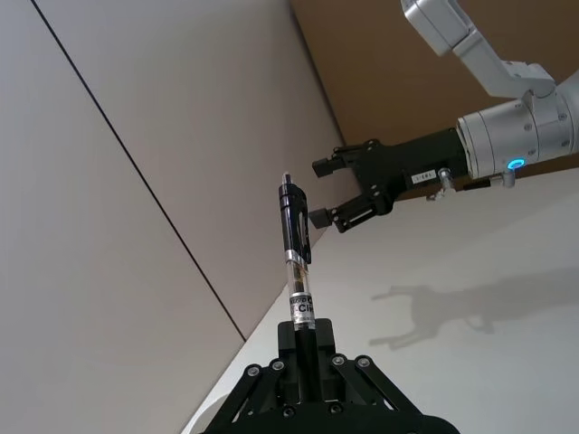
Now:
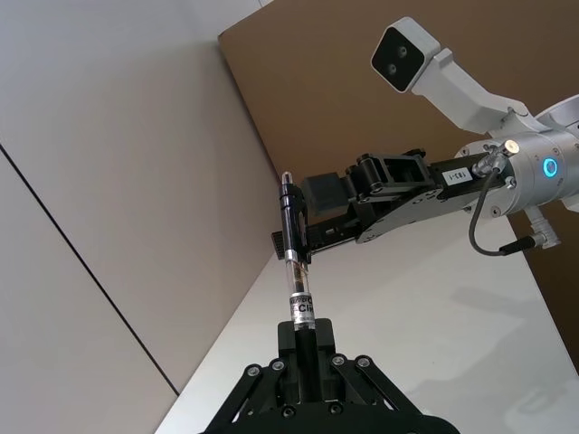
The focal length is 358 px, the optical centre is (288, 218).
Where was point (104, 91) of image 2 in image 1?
[182, 50]
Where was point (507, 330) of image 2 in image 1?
out of view
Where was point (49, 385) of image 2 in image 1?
[138, 319]
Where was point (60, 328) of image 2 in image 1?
[146, 271]
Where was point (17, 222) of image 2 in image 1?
[111, 174]
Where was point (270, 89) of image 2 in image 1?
[342, 46]
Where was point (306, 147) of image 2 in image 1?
[375, 108]
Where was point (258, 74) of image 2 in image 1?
[329, 30]
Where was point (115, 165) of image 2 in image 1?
[191, 123]
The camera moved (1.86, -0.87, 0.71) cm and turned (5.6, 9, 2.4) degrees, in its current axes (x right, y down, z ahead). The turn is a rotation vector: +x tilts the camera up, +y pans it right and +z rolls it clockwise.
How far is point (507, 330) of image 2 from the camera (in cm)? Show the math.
Match in image 1: out of view, so can't triangulate
Estimated depth ≈ 41.1 cm
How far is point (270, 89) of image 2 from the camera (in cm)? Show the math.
Match in image 1: (342, 46)
Lens distortion: small
With the camera's turn undone = (342, 46) rotated by (-5.6, -9, -2.4) degrees = (278, 88)
Parallax in x = 278 - 270 = 8 px, too small to triangulate
Estimated depth ≈ 84.5 cm
